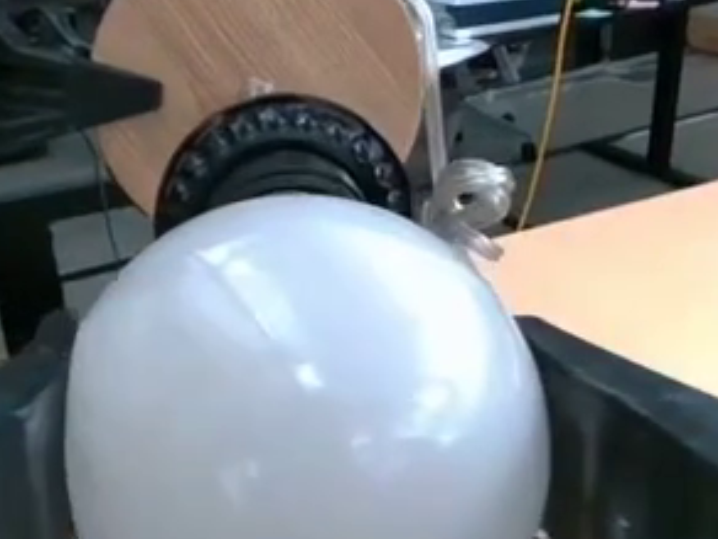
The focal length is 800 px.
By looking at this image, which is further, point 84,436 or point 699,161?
point 699,161

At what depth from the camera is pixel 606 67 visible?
4207 millimetres

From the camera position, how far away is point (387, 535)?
82 millimetres

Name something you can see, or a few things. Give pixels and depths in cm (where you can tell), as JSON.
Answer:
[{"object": "black socket", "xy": [276, 161]}, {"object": "white lightbulb", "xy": [288, 422], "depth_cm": 8.0}]

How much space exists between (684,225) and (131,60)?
0.99 meters

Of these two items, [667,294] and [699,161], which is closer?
[667,294]

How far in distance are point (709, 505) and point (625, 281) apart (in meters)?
0.99

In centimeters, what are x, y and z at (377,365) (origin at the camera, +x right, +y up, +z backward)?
(0.2, -1.0, -8.4)

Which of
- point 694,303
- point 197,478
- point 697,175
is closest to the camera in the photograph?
point 197,478

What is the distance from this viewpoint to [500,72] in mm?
3456

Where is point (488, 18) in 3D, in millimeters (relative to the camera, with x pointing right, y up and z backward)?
(352, 702, -2262)

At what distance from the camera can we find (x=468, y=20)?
88.21 inches

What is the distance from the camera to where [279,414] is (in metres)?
0.08

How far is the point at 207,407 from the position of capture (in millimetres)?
80

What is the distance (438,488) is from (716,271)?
1.04m

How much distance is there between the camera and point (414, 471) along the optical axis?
0.08 m

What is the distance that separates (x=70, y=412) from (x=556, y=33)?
2.51 metres

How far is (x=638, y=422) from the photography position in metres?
0.08
